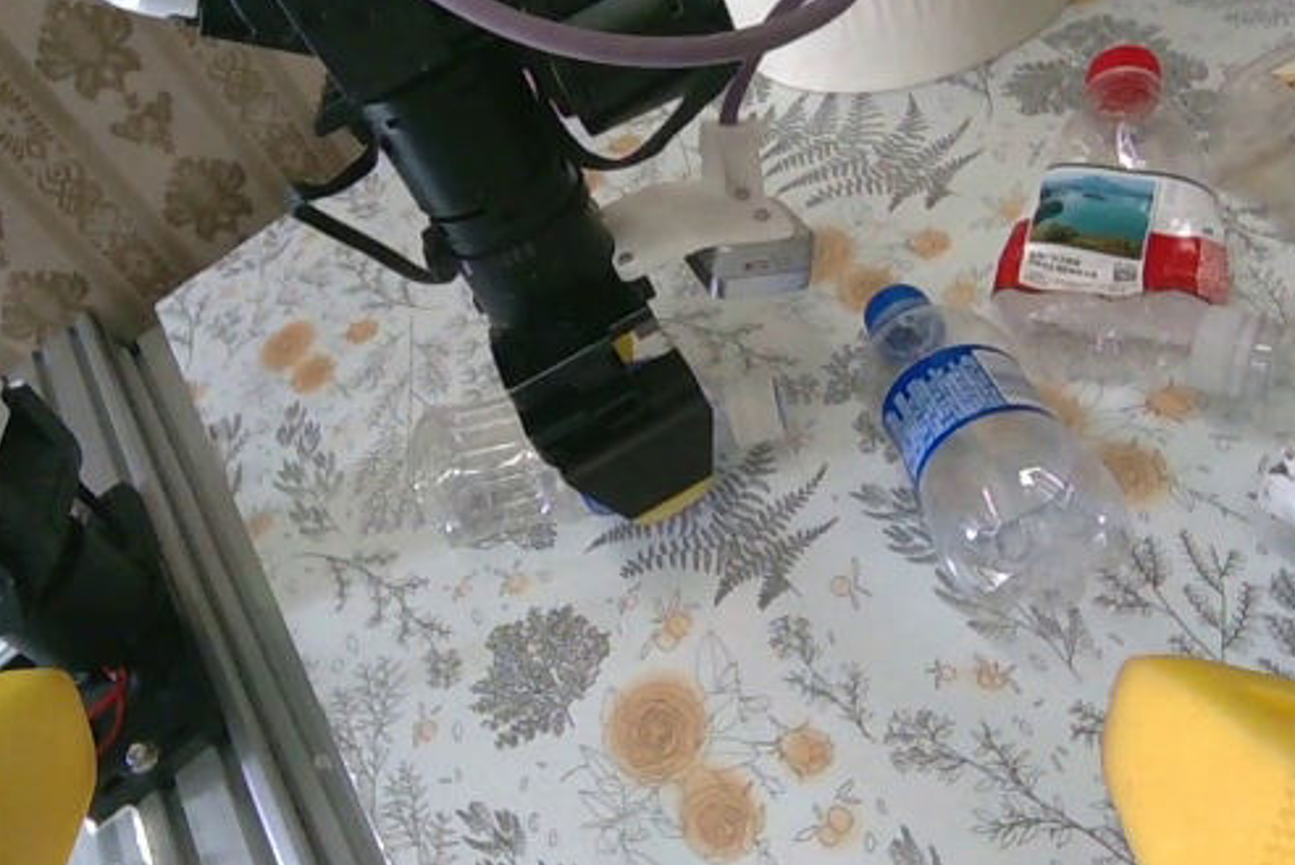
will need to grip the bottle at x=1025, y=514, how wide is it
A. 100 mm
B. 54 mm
B.

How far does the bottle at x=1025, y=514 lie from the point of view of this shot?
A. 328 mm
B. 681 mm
A.

